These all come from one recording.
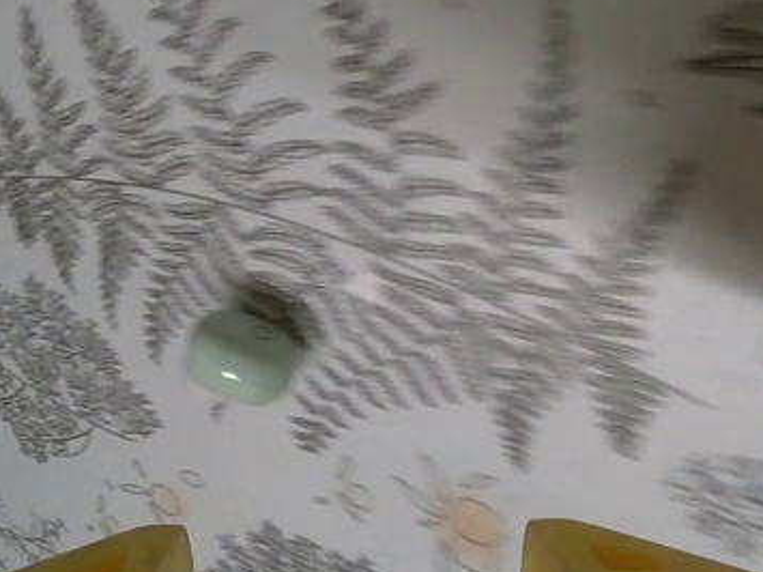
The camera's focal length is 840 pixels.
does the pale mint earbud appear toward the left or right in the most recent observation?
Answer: Left
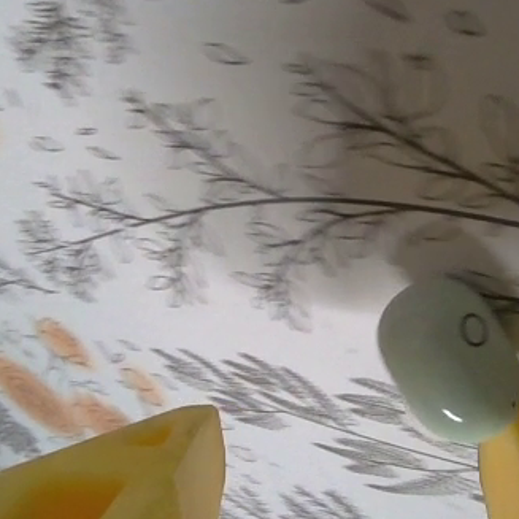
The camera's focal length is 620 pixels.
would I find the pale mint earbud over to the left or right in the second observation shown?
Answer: Right
